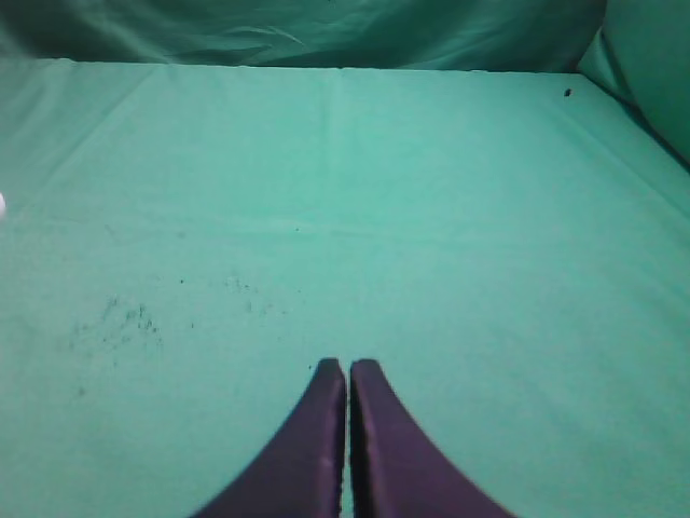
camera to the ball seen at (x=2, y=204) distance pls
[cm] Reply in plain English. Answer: Estimated at 42.0 cm.
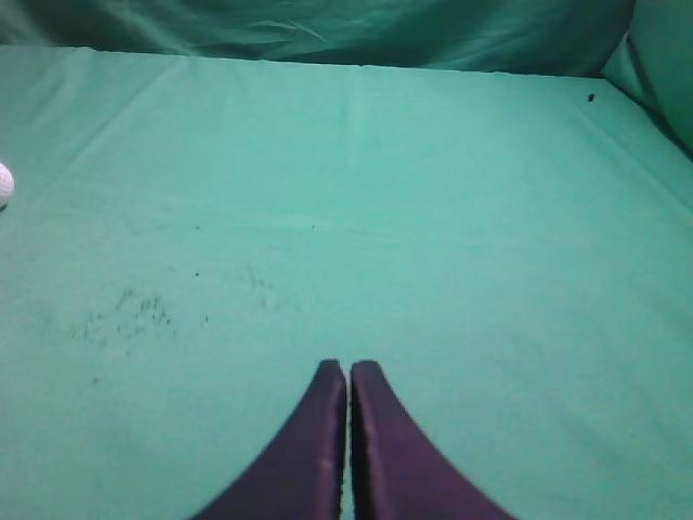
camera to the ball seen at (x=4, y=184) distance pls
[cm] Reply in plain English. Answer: Estimated at 38.7 cm.
